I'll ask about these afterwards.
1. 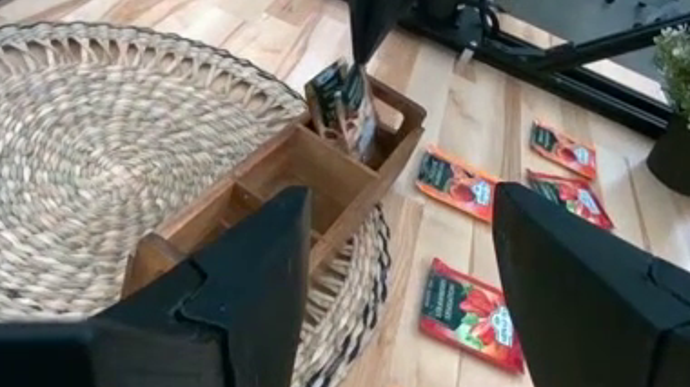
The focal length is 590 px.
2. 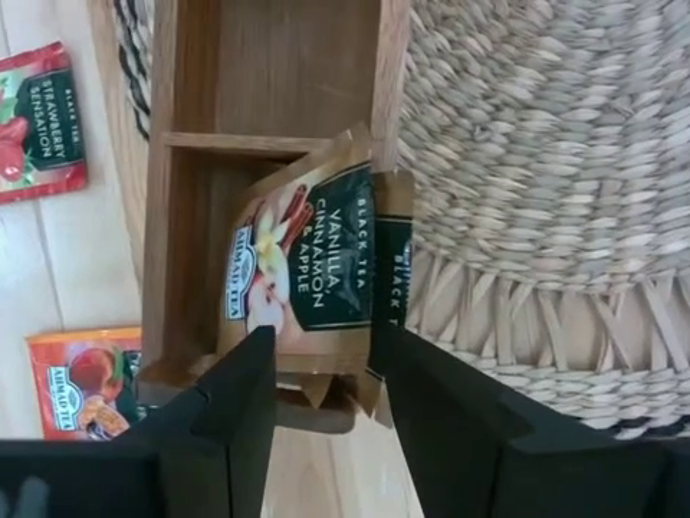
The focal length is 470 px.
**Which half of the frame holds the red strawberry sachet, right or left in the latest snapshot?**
Left.

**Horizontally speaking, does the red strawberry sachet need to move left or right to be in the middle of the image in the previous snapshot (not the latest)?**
Left.

